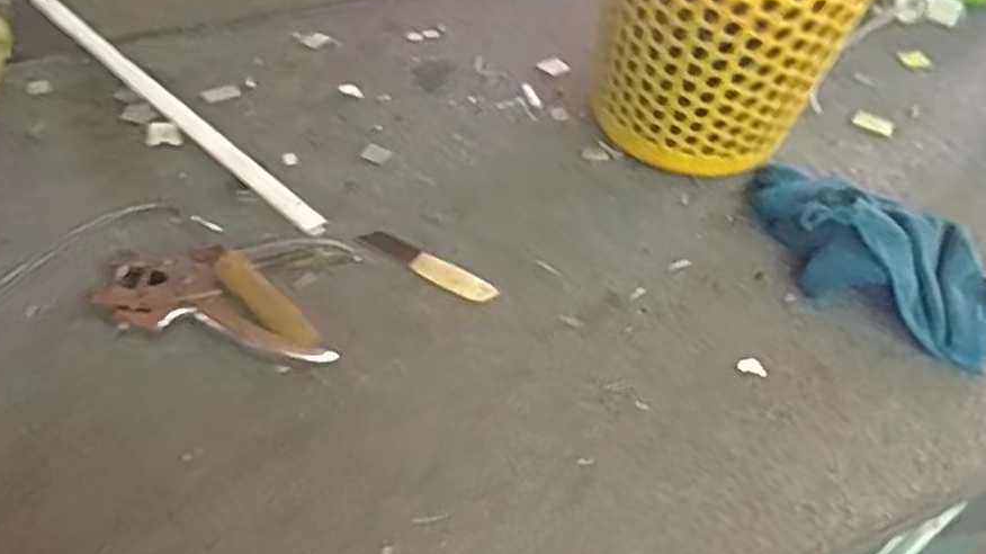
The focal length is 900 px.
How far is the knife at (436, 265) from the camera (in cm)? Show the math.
Edges: (363, 234), (495, 300)
Actual span across the line of sight: about 10.0 cm
Span in pixels = sqrt((495 - 363)^2 + (300 - 234)^2) = 148 px
Distance from the camera = focal length * actual span / span in pixels = 900 * 10.0 / 148 = 60.8 cm
